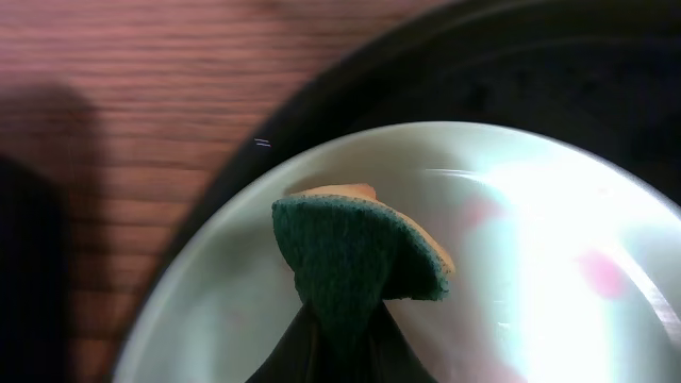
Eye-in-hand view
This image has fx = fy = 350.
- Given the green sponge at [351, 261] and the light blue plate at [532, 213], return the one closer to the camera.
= green sponge
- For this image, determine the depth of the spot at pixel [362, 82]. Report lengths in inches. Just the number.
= 5.3
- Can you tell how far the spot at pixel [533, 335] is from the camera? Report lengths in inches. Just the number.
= 4.4
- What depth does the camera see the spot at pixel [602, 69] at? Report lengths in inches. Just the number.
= 5.2
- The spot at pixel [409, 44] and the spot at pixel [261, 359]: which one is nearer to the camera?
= spot at pixel [261, 359]
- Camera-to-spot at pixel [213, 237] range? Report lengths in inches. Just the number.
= 4.4
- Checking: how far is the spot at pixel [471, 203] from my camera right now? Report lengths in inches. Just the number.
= 4.7
